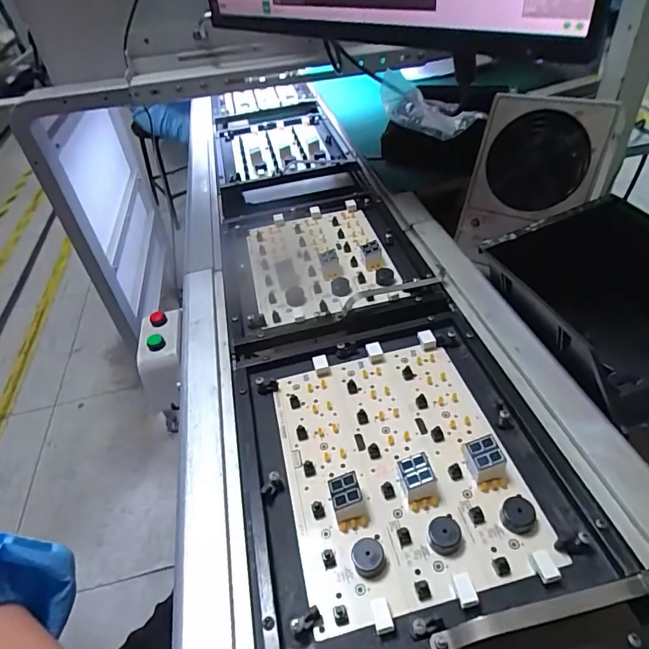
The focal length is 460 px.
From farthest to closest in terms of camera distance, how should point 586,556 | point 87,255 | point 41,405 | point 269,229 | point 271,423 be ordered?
1. point 41,405
2. point 87,255
3. point 269,229
4. point 271,423
5. point 586,556

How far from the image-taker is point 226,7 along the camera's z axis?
616mm

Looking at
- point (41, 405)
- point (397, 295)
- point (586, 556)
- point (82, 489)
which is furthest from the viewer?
point (41, 405)

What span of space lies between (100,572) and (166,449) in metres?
0.340

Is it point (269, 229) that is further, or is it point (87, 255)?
point (87, 255)

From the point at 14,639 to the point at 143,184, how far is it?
1435mm

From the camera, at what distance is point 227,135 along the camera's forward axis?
918 millimetres

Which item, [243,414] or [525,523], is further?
[243,414]

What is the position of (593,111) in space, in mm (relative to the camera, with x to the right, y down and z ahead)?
(301, -238, 506)

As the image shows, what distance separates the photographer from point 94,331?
5.854 feet

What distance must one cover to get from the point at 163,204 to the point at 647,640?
7.633 feet

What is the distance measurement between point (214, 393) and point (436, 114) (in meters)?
0.508

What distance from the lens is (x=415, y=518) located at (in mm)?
318

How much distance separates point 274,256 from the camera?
592 millimetres

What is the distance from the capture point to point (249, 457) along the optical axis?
36.7cm

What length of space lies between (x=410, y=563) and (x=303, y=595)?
0.072m

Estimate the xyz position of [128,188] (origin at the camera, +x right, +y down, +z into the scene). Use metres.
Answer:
(-0.602, -0.420, 1.420)

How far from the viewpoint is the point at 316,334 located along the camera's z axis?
0.472 metres

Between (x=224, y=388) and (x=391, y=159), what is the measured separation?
1.602 ft

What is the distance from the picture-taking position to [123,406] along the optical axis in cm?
140.3

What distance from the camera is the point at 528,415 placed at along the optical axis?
373mm

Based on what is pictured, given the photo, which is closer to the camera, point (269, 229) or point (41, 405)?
point (269, 229)

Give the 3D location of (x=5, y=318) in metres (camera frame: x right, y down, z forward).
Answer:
(-1.179, -0.021, 1.715)
